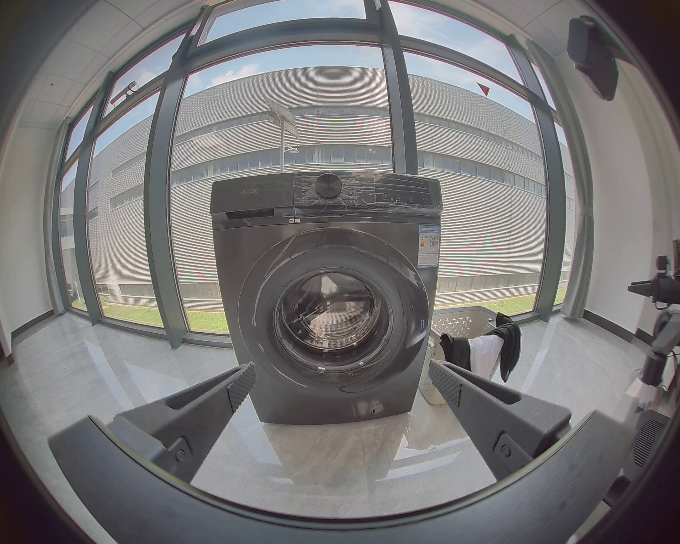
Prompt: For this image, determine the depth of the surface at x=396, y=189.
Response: Approximately 16.7 in

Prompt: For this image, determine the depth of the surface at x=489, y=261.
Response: Approximately 42.2 in

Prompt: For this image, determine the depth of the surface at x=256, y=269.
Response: Approximately 16.3 in

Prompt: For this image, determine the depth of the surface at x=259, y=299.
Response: Approximately 17.1 in

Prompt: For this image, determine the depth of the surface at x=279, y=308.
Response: Approximately 18.6 in

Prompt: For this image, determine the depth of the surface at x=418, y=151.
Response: Approximately 35.6 in

